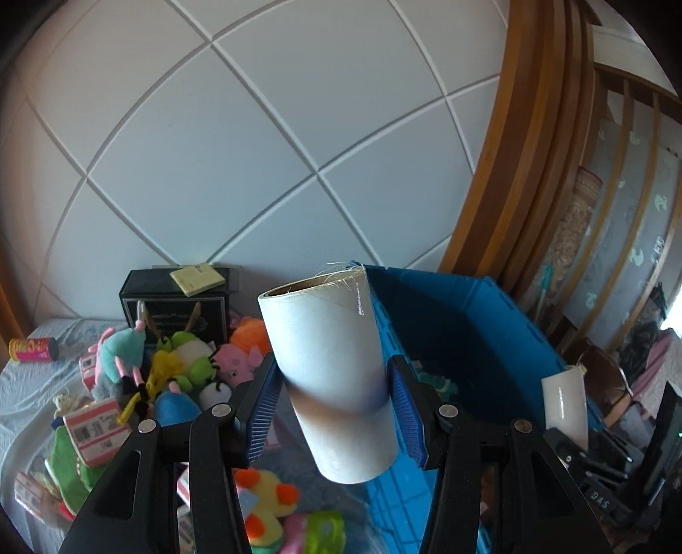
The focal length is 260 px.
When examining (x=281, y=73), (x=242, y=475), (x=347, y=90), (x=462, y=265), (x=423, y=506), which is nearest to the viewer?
(x=423, y=506)

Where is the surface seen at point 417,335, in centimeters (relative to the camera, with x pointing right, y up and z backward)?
(21.9, -11.8, -68.6)

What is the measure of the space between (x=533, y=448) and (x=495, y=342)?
632 mm

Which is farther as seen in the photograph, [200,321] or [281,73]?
[200,321]

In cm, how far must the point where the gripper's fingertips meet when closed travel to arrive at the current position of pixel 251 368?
50.4

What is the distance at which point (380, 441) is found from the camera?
0.342ft

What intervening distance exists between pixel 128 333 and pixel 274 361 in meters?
0.43

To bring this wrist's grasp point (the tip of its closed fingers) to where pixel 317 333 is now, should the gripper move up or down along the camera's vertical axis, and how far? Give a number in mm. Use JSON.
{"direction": "up", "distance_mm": 20}

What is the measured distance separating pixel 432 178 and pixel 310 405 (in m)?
0.74

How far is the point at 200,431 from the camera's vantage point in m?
0.06

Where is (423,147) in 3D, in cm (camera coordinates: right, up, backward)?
(23.7, 39.3, -61.1)

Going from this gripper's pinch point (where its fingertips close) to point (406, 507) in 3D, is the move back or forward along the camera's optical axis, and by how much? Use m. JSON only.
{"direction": "forward", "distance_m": 0.101}

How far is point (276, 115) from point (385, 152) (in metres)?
0.29

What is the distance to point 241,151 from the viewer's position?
0.50 meters

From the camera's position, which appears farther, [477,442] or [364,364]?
[364,364]

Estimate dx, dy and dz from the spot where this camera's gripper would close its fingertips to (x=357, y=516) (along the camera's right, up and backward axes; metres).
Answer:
(0.041, -0.396, -0.236)

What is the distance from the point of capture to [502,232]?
684 mm

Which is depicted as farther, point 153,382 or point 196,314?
point 196,314

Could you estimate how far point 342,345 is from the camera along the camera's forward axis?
0.10m

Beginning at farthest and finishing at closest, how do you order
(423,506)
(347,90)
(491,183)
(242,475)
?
(491,183) > (347,90) > (242,475) > (423,506)

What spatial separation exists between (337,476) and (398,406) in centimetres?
5.0

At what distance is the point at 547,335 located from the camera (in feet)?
3.95

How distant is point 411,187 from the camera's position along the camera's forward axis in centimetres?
67.7

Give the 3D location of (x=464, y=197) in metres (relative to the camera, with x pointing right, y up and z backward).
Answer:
(0.419, 0.308, -0.746)

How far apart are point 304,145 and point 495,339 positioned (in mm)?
665

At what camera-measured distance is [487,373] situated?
0.58 meters

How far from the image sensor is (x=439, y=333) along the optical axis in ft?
2.30
